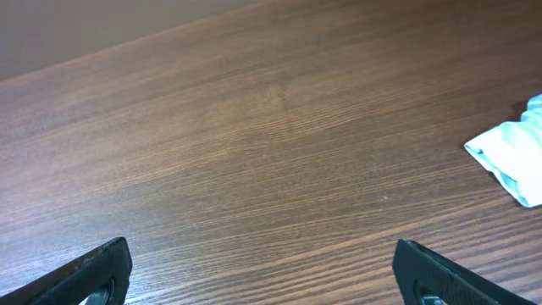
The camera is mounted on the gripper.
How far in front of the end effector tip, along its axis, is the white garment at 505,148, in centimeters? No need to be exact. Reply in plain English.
The remaining forward travel before the fingers are even with the white garment at 505,148 is 13 cm.
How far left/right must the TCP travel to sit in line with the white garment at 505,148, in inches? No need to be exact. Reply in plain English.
The off-center distance of the white garment at 505,148 from the gripper centerline is 7 in to the right.
